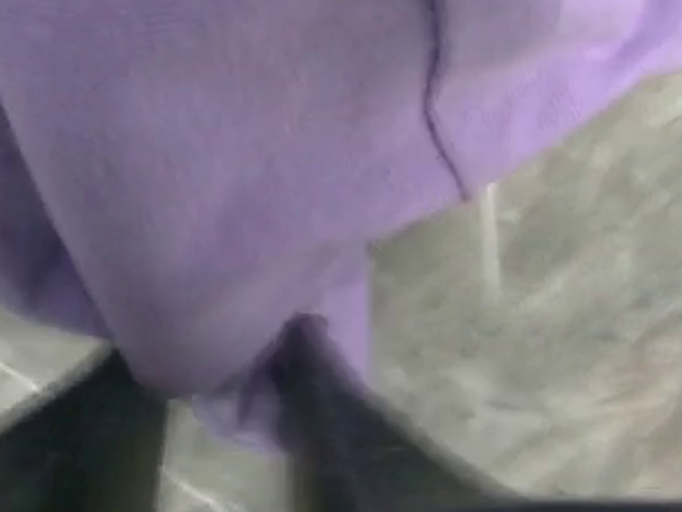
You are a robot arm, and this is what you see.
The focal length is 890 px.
Question: Of the two, the point at (274,1) and the point at (534,398), which one is farther back?
Options: the point at (534,398) | the point at (274,1)
Answer: the point at (534,398)

Question: Of the two, the point at (506,312) and the point at (436,140), which one is farther back?
Options: the point at (506,312) | the point at (436,140)
Answer: the point at (506,312)

Question: Of the two, the point at (606,301) and the point at (224,179), which one is farther back?
Options: the point at (224,179) | the point at (606,301)
Answer: the point at (606,301)

Question: How much is the distance from the point at (506,312) to the point at (606,301)?
Options: 1.0 centimeters | 0.5 centimeters | 2.2 centimeters
Answer: 2.2 centimeters

Question: So how far away from us is the point at (649,386) in this picture?
Options: 20.1 centimeters | 9.5 centimeters
Answer: 20.1 centimeters

